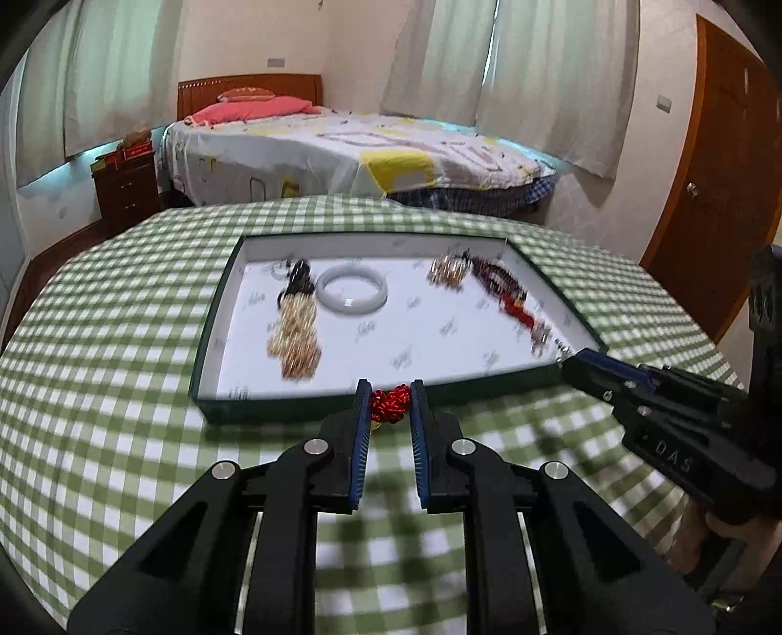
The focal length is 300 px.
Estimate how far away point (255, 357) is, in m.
0.21
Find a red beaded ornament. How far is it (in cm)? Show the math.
Location: (389, 404)
Endpoints: (387, 390), (394, 423)
Span in pixels = sqrt((394 - 387)^2 + (423 - 390)^2) = 34 px
Real span ≈ 1.4 cm
Distance = focal length * real span / span in pixels = 300 * 1.4 / 34 = 12.4 cm
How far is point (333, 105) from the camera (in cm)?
223.3
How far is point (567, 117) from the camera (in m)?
1.15
